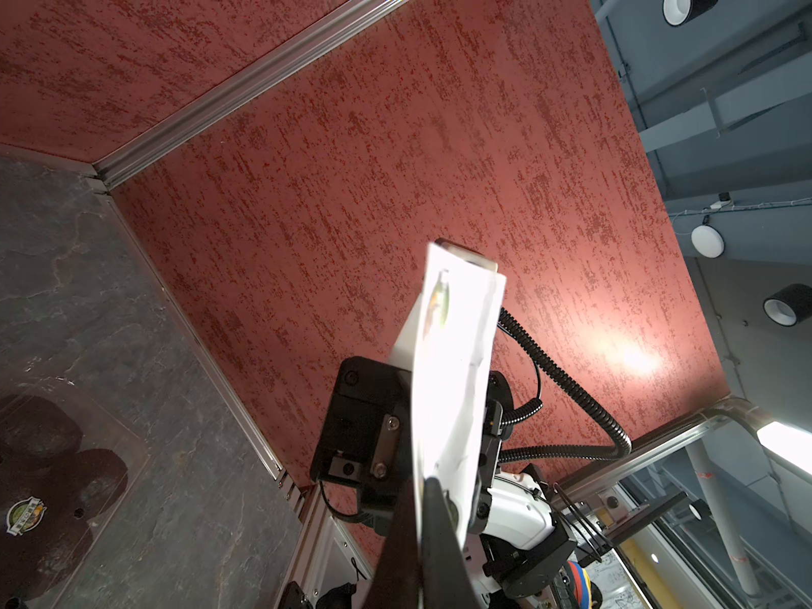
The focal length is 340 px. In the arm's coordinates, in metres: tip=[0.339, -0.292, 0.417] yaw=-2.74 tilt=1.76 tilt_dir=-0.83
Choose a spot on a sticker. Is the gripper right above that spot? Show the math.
Sticker: pixel (26, 512)
Going straight down, the gripper lands: left of the picture
Offset right in the picture ≈ -0.051 m (measured in the arm's xy plane; from this camera angle, the point appears right of the landing spot)
Offset up in the picture ≈ 0.154 m
Picture right, in the arm's axes = (cos(yaw), sin(yaw)) = (cos(-2.74), sin(-2.74)) = (-0.920, -0.391)
Picture up, in the arm's axes = (-sin(yaw), cos(yaw)) = (0.391, -0.920)
Move = offset right × picture right + offset up × picture up = -0.051 × (-0.920, -0.391) + 0.154 × (0.391, -0.920) = (0.107, -0.122) m
Goal = tip + move = (0.339, -0.292) + (0.107, -0.122) = (0.446, -0.414) m
Length of the move = √(0.107² + (-0.122)²) = 0.162 m
Lined up (within 0.02 m)? 0.162 ≥ 0.02, so no
